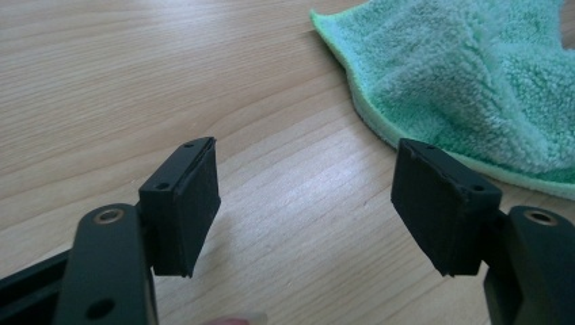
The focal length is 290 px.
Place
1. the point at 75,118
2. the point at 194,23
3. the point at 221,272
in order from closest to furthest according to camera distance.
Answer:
the point at 221,272
the point at 75,118
the point at 194,23

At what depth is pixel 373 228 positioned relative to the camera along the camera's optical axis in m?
0.131

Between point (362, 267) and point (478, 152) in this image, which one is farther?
point (478, 152)

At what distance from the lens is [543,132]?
0.469 feet

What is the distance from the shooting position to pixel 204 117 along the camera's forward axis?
150 mm

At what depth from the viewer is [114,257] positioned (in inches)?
2.20

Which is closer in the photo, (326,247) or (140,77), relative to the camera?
(326,247)

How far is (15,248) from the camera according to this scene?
4.38 inches

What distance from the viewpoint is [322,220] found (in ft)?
0.427

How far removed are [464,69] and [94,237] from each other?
0.155 m

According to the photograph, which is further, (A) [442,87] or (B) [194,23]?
(B) [194,23]

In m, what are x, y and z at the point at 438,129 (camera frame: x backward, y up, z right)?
(-0.152, 0.017, 0.079)

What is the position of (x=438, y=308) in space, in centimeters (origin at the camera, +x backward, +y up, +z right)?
(-11.8, -5.9, 6.2)

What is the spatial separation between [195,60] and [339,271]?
136mm

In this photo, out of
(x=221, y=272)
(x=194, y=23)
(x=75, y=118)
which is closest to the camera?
(x=221, y=272)

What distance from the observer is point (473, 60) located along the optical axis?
0.437 feet

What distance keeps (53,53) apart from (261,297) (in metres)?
0.168

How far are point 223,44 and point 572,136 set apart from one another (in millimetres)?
188

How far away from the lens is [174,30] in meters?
0.178

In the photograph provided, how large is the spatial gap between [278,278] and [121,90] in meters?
0.123

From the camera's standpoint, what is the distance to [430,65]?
0.143 metres

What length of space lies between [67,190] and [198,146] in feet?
0.247

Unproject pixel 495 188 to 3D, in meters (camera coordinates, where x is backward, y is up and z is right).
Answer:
(-0.072, -0.007, 0.052)
